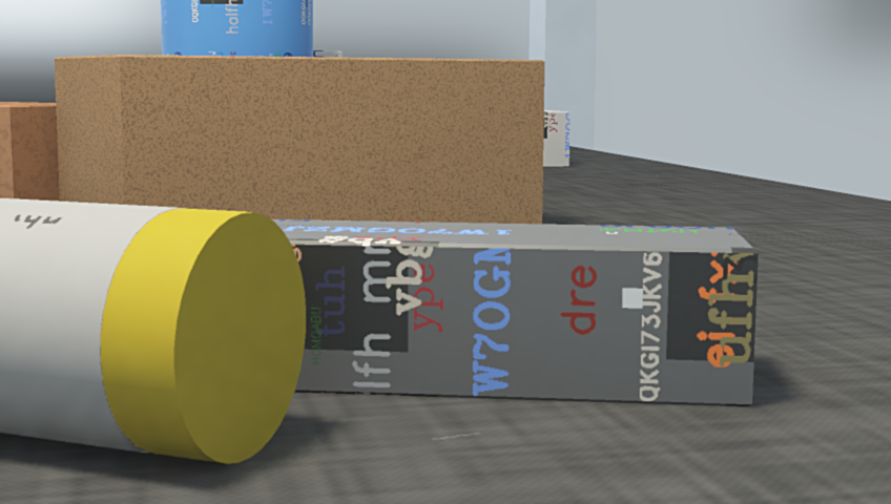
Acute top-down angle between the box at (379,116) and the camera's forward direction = 61°
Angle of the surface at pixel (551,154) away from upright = 0°
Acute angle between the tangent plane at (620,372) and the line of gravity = 0°
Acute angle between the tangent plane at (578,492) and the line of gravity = 90°
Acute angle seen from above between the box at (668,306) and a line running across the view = 6°
